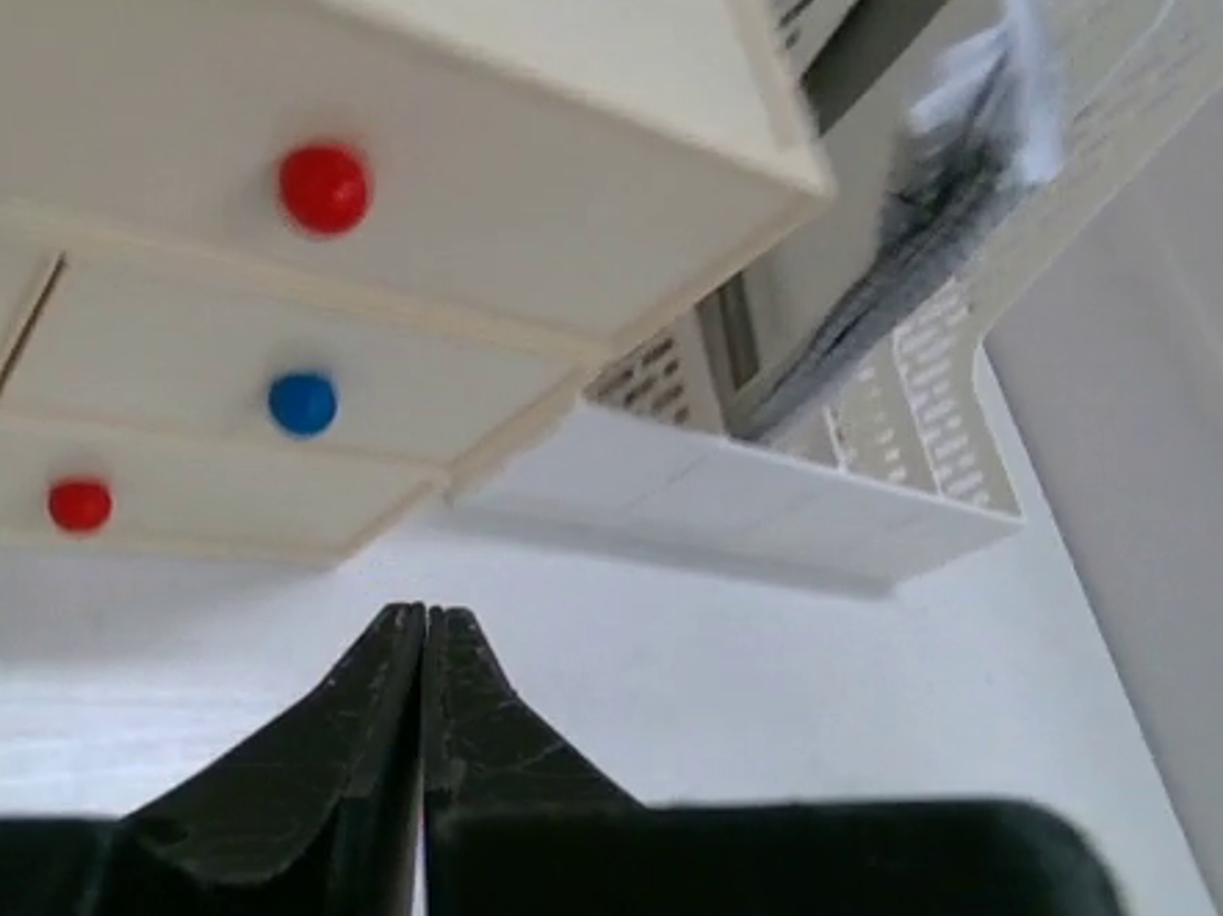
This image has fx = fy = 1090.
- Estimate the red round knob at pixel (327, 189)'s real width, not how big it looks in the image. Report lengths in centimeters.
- ~1.8 centimetres
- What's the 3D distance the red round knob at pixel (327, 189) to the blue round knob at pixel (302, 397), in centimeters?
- ~8.5 centimetres
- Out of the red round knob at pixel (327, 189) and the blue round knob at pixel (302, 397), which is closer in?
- The red round knob
